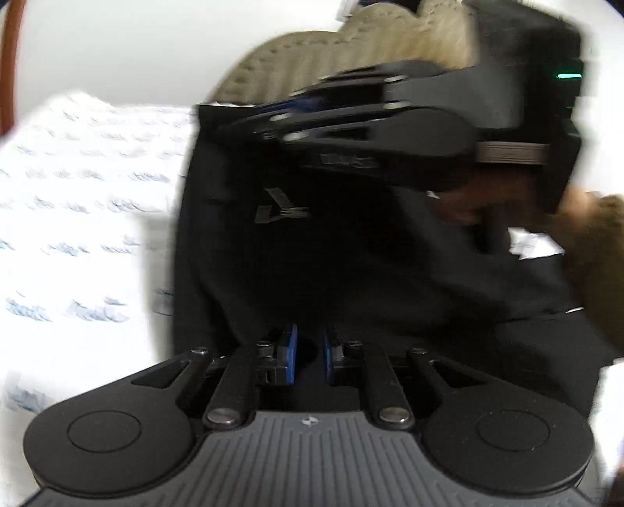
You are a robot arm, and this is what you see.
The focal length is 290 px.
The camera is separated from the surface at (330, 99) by 22.5 centimetres.
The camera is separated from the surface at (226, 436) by 5.1 centimetres.
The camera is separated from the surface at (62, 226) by 18.6 centimetres.
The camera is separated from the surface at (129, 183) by 26.6 centimetres.
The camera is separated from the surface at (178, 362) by 8.3 centimetres.
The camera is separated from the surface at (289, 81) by 87.1 centimetres.
